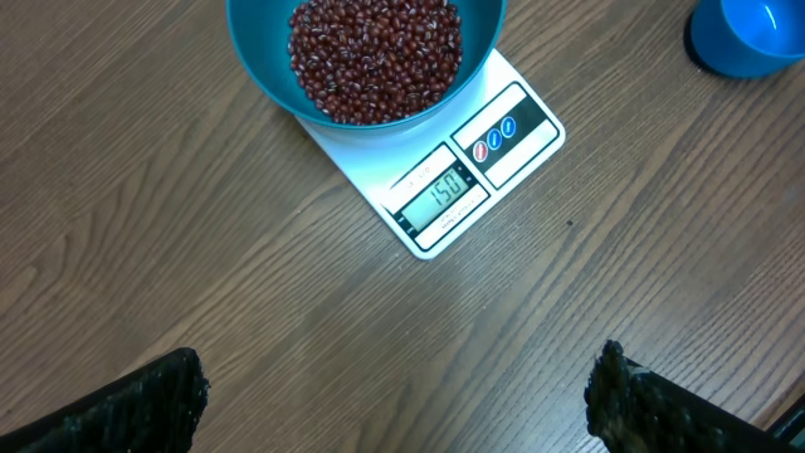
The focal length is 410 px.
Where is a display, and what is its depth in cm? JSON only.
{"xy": [448, 188], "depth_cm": 31.5}
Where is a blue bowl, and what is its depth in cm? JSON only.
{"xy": [258, 18], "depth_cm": 26.9}
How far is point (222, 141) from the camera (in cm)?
34.7
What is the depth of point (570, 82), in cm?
33.4
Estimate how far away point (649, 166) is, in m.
0.325
